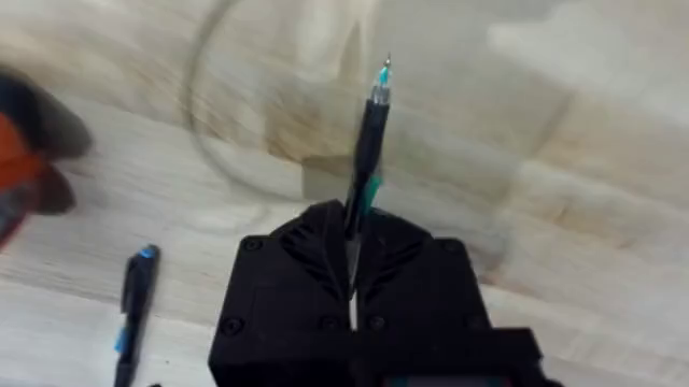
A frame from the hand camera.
camera depth of pixel (512, 283)	273 millimetres
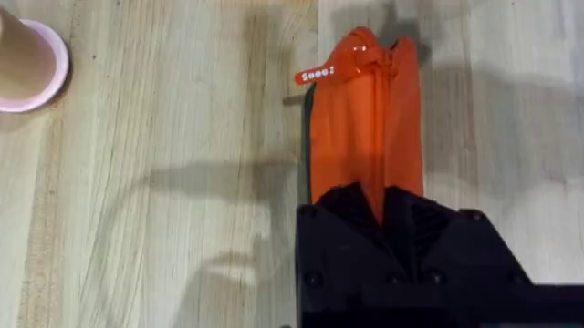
camera depth of pixel (396, 141)	200 millimetres
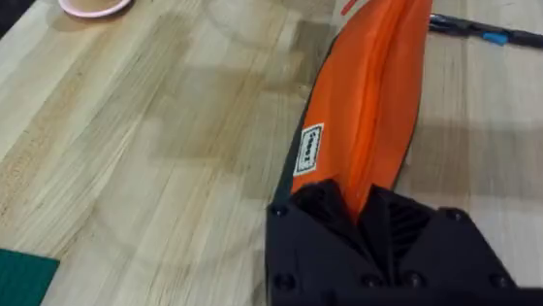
camera depth of pixel (194, 207)	263 millimetres
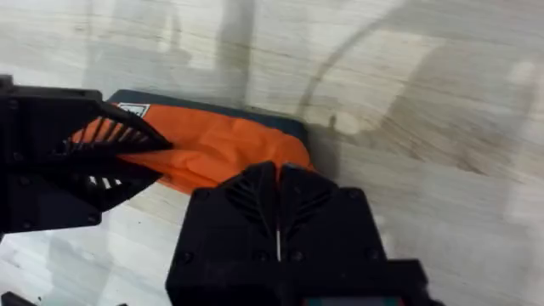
camera depth of pixel (527, 222)	229 millimetres
